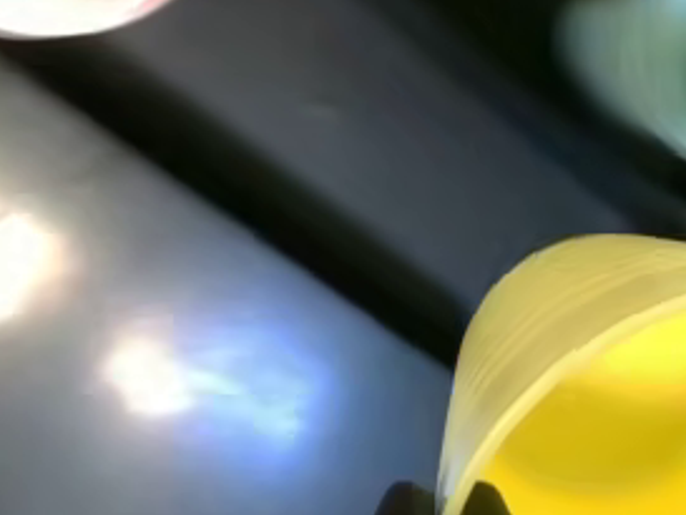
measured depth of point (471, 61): 27.3 centimeters
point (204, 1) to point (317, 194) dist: 7.0 centimeters
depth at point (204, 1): 25.9 centimeters
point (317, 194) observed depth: 27.8 centimeters
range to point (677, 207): 29.6 centimeters
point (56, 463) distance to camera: 28.5 centimeters
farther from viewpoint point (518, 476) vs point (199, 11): Point (199, 11)
